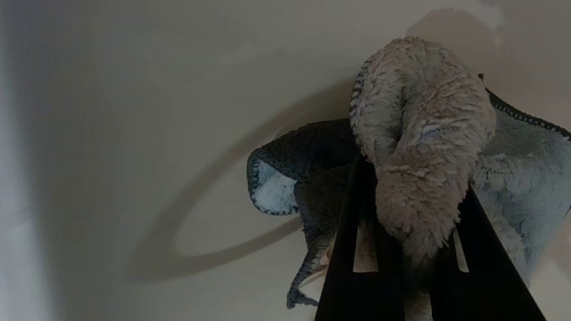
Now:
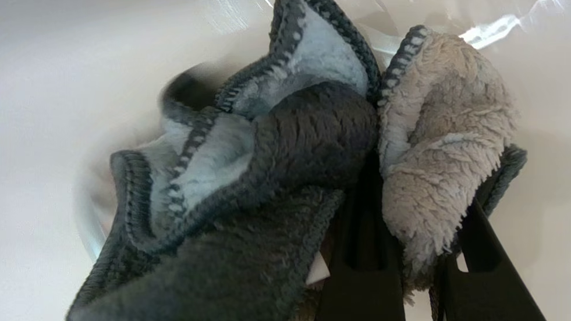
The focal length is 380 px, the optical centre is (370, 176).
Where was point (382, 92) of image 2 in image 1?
moved
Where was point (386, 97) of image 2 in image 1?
moved
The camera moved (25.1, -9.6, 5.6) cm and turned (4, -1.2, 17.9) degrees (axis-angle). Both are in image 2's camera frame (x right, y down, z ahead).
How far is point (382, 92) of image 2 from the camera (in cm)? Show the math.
In image 1: it moved, so can't triangulate
Estimated depth: about 10.7 cm
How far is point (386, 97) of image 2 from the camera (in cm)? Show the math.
In image 1: it moved, so can't triangulate
Estimated depth: about 10.8 cm
